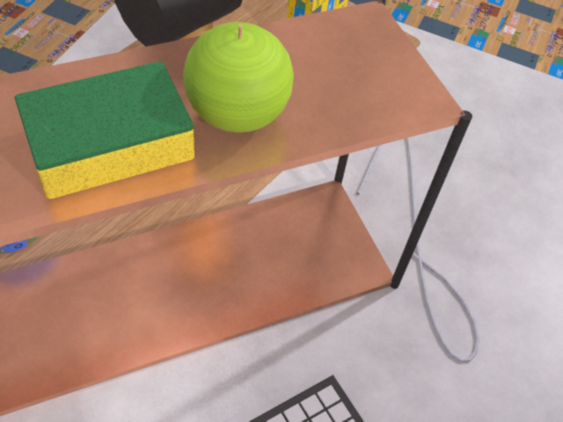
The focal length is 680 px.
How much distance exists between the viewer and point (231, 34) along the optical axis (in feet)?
1.530

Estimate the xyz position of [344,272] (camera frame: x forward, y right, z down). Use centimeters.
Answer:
(75.3, 6.9, 6.7)

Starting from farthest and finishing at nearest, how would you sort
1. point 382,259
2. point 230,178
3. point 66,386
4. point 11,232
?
1. point 382,259
2. point 66,386
3. point 230,178
4. point 11,232

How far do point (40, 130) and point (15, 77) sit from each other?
0.103 metres

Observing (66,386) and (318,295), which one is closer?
(66,386)

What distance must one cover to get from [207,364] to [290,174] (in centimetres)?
26.5

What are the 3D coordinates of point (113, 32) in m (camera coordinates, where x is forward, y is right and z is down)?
(0.966, -0.236, -0.251)

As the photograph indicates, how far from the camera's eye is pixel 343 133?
1.705ft

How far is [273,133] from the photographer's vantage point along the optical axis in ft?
1.687

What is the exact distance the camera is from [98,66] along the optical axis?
54.1cm

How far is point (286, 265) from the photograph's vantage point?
2.467ft

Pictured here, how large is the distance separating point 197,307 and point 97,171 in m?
0.286

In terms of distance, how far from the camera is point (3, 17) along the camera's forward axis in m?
2.111

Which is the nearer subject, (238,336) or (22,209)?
(22,209)

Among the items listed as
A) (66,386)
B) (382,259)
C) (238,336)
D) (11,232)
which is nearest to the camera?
(11,232)

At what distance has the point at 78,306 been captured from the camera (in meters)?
0.703

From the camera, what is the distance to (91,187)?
471mm

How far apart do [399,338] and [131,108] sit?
39.7 cm

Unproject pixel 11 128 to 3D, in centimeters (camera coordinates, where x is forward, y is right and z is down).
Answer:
(49.7, -19.6, -6.0)

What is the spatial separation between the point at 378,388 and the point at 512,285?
0.675 feet

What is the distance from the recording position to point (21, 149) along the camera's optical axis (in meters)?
0.486

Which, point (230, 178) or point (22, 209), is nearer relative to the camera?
point (22, 209)

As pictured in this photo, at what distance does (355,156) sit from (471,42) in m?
1.521
